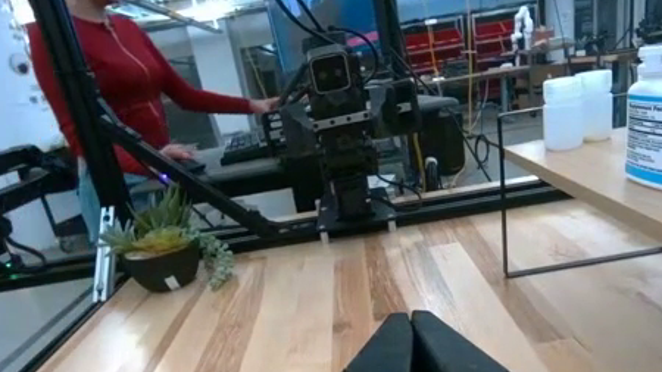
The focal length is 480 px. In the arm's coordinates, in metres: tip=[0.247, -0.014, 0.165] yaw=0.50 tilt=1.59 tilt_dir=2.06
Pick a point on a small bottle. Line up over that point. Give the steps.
Small bottle: at (562, 109)
Spot straight below the gripper: below the picture
Offset right in the picture ≈ 0.166 m
Offset up in the picture ≈ 0.344 m
Picture right, in the arm's axes = (cos(yaw), sin(yaw)) = (cos(0.50), sin(0.50)) = (0.878, 0.479)
Picture up, in the arm's axes = (-sin(yaw), cos(yaw)) = (-0.479, 0.878)
Move = offset right × picture right + offset up × picture up = 0.166 × (0.878, 0.479) + 0.344 × (-0.479, 0.878) = (-0.019, 0.382) m
New position = tip + move = (0.247, -0.014) + (-0.019, 0.382) = (0.228, 0.368) m
Length of the move = √((-0.019)² + 0.382²) = 0.382 m
Lined up already (within 0.02 m)? 0.382 ≥ 0.02, so no
